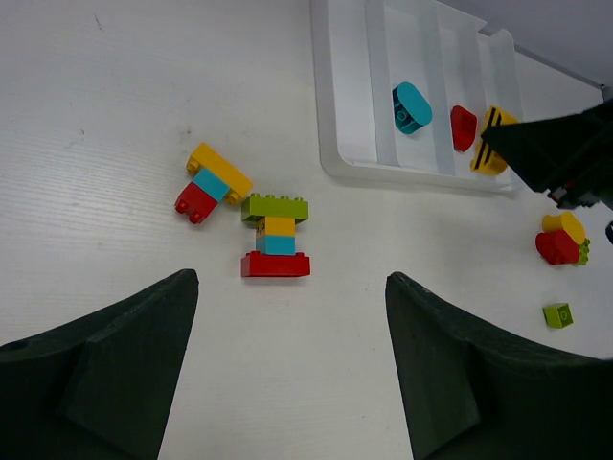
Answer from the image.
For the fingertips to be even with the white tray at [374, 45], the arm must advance 0.427 m.
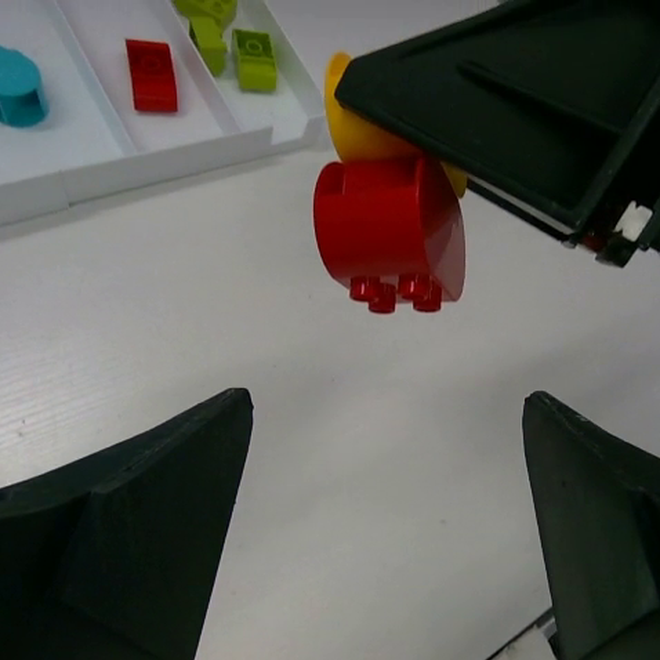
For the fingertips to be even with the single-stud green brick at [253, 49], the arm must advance 0.399 m.
